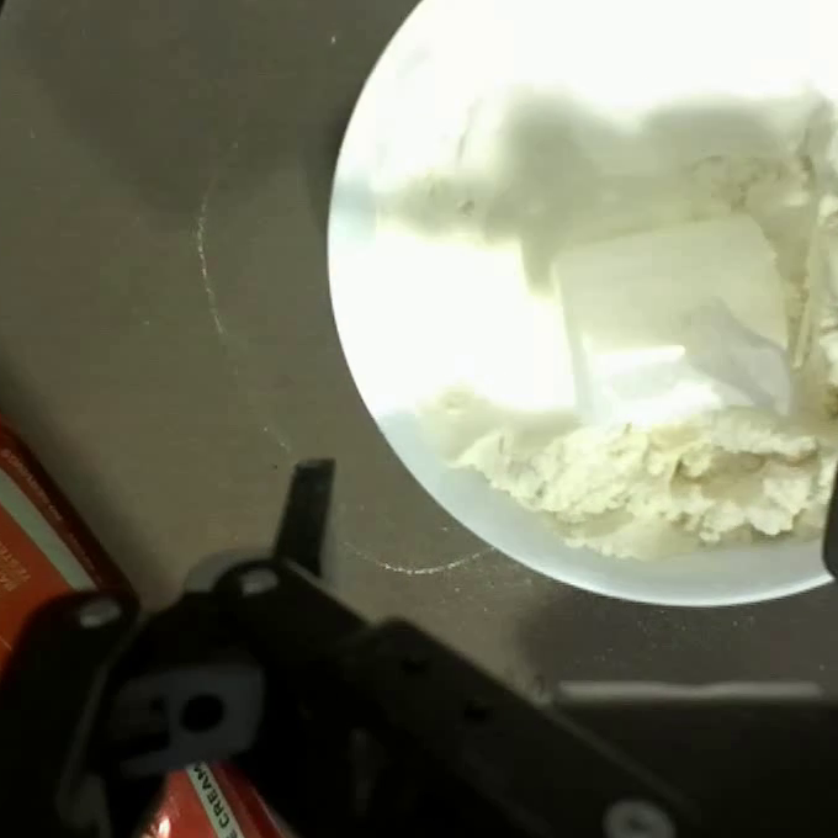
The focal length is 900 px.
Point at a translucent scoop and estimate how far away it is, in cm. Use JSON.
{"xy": [669, 291], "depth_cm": 20.6}
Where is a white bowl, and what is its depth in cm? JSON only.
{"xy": [620, 32], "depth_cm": 19.5}
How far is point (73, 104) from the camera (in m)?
0.339
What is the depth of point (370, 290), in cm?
23.3
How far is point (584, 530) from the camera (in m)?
0.225
